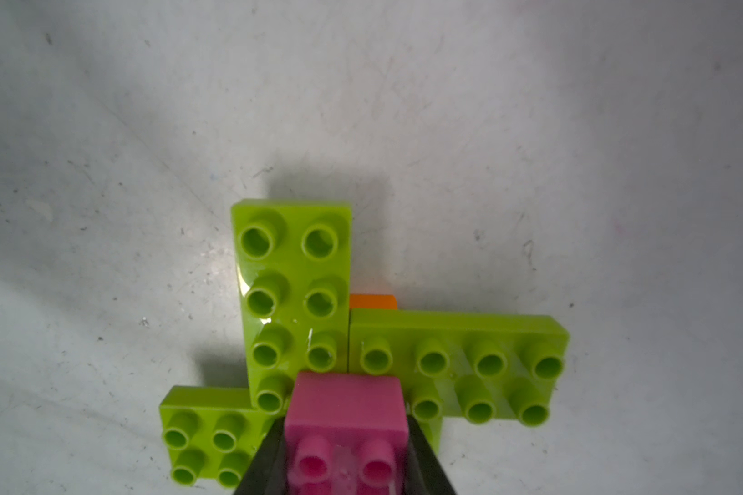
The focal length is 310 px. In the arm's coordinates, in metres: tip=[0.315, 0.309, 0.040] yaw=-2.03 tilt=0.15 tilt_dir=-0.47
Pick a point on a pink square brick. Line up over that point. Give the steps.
Pink square brick: pixel (348, 414)
Going straight down, the gripper lands at: (350, 436)
Offset right in the image ≈ 0.000 m
Offset up in the image ≈ 0.019 m
Image right, in the arm's axes = (cos(yaw), sin(yaw)) = (cos(-2.03), sin(-2.03)) = (-0.443, -0.896)
Image up, in the arm's axes = (-sin(yaw), cos(yaw)) = (0.896, -0.443)
Move = offset right × image right + offset up × image up = 0.000 × (-0.443, -0.896) + 0.019 × (0.896, -0.443) = (0.017, -0.008) m
Goal = tip + move = (0.315, 0.309) + (0.017, -0.008) = (0.332, 0.301) m
Length of the move = √(0.017² + (-0.008)²) = 0.019 m
Already lined up (within 0.02 m)? 0.019 < 0.02, so yes
